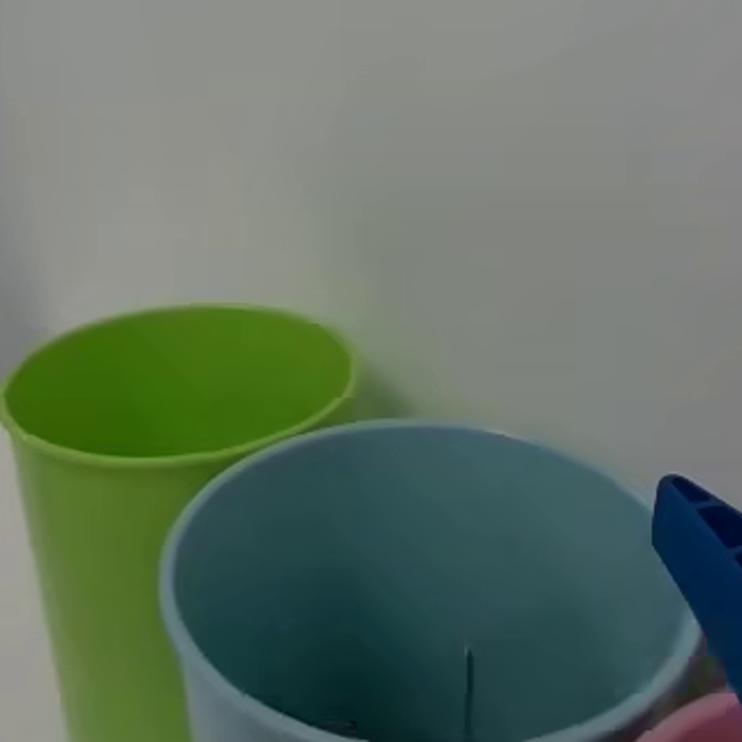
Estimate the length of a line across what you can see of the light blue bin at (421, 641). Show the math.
Actual size ≈ 13.4 cm
Edge pixels: (188, 705), (678, 705)
Apparent size = 678 − 188 = 490 px
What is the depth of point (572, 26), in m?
0.32
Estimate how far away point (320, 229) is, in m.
0.48
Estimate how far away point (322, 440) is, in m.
0.35
